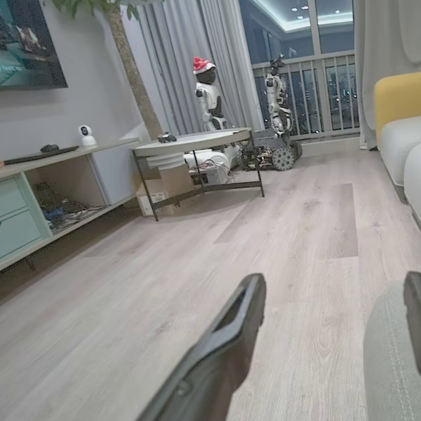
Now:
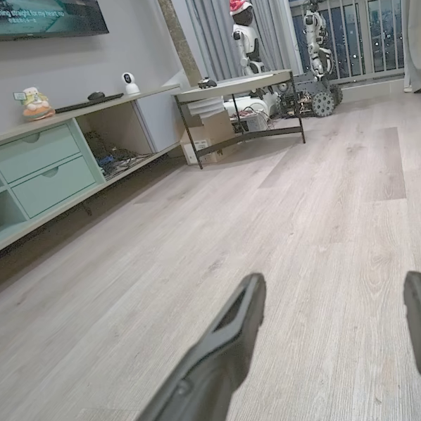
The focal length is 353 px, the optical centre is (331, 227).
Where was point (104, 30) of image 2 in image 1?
[63, 85]
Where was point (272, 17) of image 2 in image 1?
[235, 78]
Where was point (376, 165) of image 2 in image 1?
[331, 221]
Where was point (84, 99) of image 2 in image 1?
[37, 151]
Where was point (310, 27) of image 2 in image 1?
[270, 89]
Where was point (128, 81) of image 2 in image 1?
[85, 133]
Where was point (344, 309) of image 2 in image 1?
[293, 376]
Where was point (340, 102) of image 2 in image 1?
[300, 156]
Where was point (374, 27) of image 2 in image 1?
[332, 90]
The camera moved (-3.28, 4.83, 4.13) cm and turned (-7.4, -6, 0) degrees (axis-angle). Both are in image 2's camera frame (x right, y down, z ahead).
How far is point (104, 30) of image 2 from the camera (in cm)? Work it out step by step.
Match in image 1: (63, 85)
Lens distortion: too large to triangulate
Estimated depth: about 211.5 cm
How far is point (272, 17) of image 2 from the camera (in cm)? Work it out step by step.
Match in image 1: (235, 78)
Lens distortion: small
Corrected for the turn = (235, 78) rotated by (7.4, 6, 0) degrees = (269, 25)
Disparity in y = 25 - 17 = 8 px, too small to triangulate
Estimated depth: about 333.0 cm
